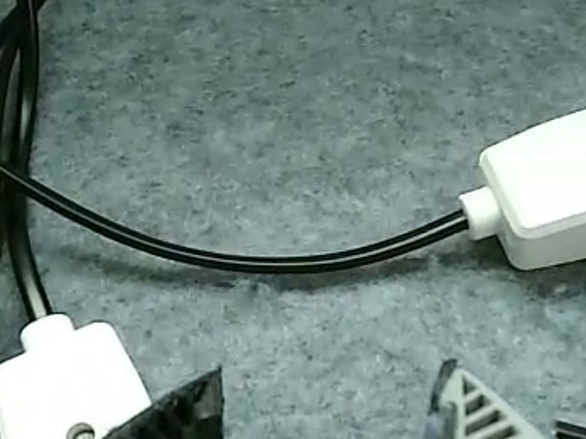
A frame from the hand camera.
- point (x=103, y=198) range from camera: 0.199 meters.
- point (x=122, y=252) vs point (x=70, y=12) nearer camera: Point (x=122, y=252).
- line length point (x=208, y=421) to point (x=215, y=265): 0.071 meters.
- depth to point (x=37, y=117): 0.217 meters.
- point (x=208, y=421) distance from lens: 0.112 meters.
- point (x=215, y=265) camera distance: 0.181 meters.
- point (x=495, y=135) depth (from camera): 0.206 meters.
